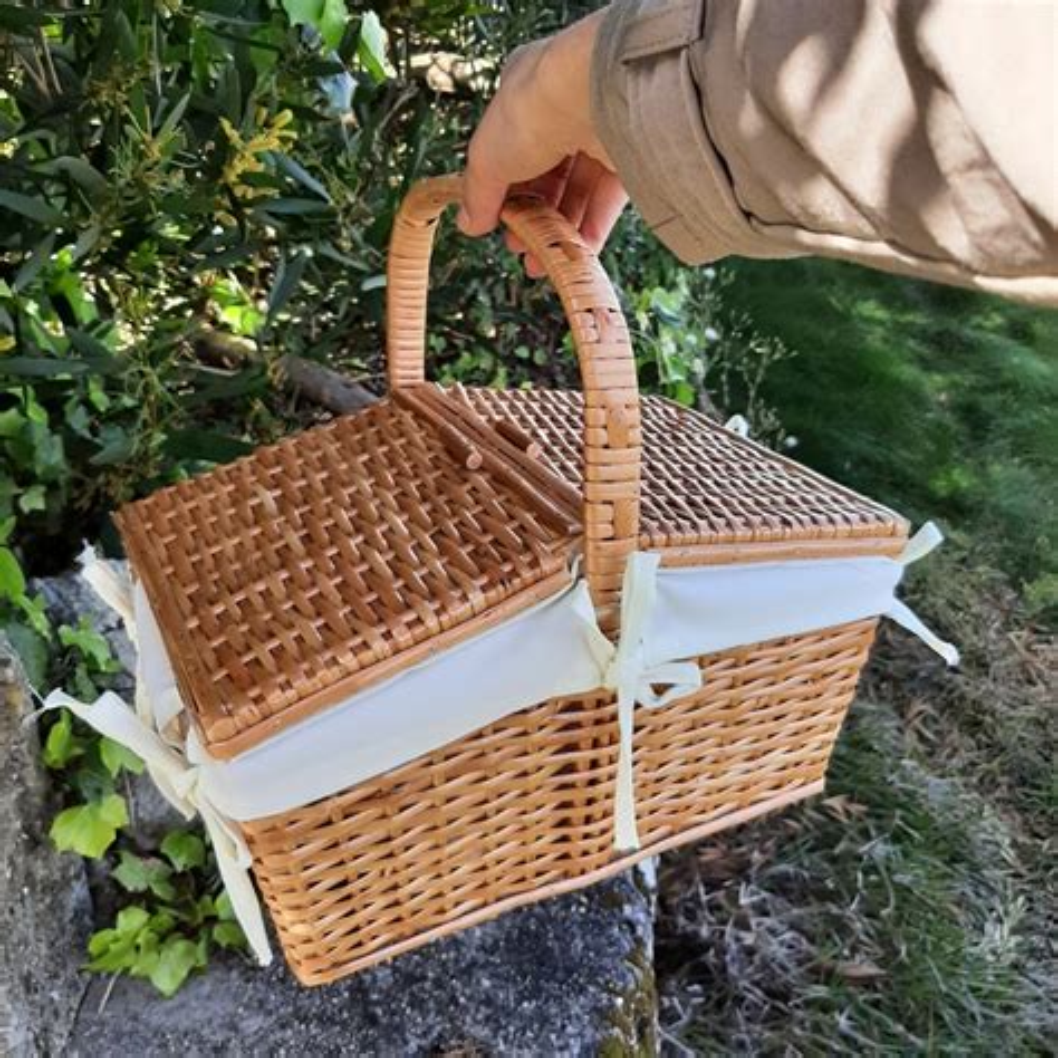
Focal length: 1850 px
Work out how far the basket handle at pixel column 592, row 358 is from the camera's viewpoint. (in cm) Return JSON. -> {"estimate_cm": 85.0}
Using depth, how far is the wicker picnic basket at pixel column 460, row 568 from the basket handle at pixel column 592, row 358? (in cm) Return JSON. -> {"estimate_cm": 12.0}
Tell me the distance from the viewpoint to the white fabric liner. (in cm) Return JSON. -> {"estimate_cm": 86.8}
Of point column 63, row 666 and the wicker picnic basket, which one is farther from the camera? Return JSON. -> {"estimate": "point column 63, row 666"}
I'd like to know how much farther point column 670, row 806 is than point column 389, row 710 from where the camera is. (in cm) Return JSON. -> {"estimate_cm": 15.7}
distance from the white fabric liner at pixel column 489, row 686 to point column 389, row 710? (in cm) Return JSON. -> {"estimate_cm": 5.0}
